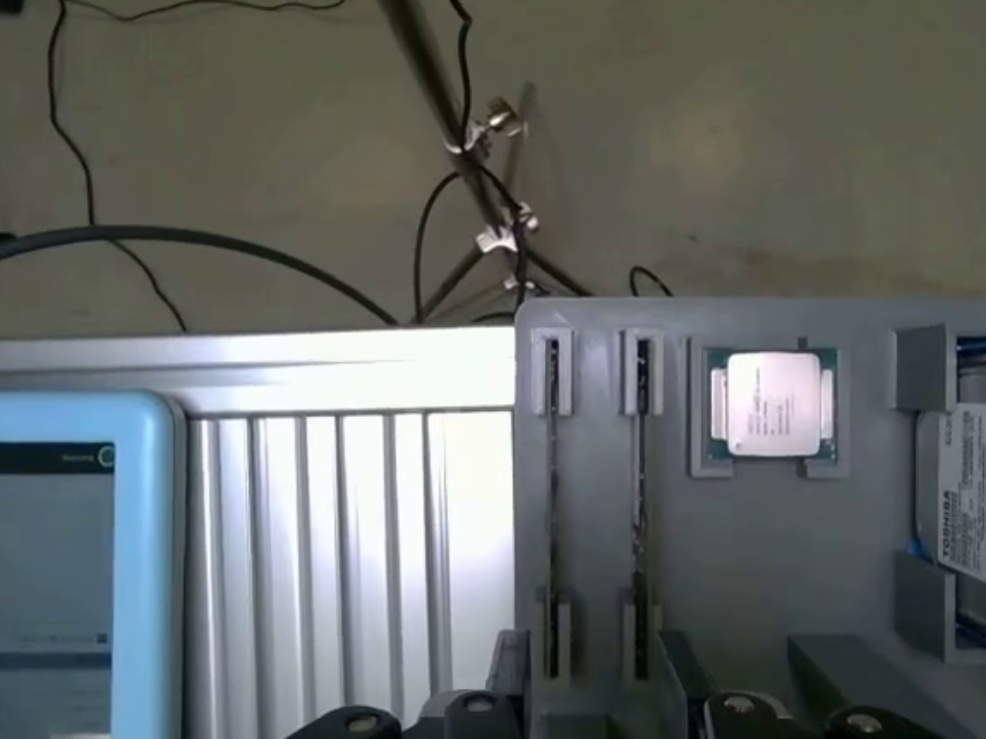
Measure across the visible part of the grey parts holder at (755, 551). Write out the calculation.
Physical size ≈ 16.7 cm
Edges: (515, 534), (911, 534)
Size in the image = 911 - 515 = 396 px
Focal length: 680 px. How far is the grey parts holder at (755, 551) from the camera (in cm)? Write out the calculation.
Depth = focal length × physical size / size in the image = 680 × 16.7 / 396 = 28.7 cm
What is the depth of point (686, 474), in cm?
28.4
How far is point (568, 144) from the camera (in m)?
1.130
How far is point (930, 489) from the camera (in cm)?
26.4
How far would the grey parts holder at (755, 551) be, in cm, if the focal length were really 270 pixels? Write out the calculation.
Depth = focal length × physical size / size in the image = 270 × 16.7 / 396 = 11.4 cm
